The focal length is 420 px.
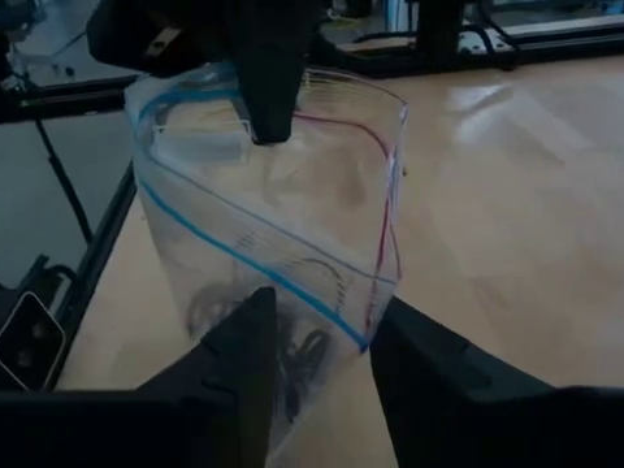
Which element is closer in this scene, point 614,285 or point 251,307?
point 251,307

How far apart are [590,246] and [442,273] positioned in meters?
0.103

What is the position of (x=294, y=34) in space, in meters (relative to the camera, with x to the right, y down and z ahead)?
(-0.007, -0.078, 0.165)

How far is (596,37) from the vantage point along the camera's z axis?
23.87 inches

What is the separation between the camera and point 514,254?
0.953 feet

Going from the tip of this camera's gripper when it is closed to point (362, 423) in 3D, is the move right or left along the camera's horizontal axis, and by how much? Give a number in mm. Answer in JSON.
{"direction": "right", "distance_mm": 22}

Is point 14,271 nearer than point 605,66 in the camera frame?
No

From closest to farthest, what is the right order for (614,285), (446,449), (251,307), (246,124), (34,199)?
(446,449) → (251,307) → (246,124) → (614,285) → (34,199)

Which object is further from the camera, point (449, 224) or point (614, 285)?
point (449, 224)

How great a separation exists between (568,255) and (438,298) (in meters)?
0.097

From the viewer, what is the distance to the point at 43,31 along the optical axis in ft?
11.349

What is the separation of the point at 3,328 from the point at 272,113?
164 millimetres

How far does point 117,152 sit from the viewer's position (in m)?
1.978

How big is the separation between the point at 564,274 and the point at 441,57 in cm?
38.5

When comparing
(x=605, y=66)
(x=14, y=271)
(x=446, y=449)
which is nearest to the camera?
(x=446, y=449)

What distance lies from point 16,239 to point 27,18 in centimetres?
254.2

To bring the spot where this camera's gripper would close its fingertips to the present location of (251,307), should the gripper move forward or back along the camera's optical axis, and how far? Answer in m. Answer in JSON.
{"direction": "back", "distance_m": 0.020}

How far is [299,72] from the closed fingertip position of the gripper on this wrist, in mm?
101

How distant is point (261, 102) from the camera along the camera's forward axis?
0.512 feet

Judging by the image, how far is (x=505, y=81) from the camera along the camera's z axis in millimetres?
532

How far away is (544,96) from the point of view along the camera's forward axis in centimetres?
49.0

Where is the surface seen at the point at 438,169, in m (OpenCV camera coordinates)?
(0.111, -0.057, 0.381)

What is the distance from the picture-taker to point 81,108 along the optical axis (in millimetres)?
552

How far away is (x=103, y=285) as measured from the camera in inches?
11.16

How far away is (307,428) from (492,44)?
21.69 inches

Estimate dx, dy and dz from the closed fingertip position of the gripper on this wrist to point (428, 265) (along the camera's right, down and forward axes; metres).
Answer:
(0.075, 0.002, 0.175)

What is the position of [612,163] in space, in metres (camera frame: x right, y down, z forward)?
(0.253, -0.060, 0.374)
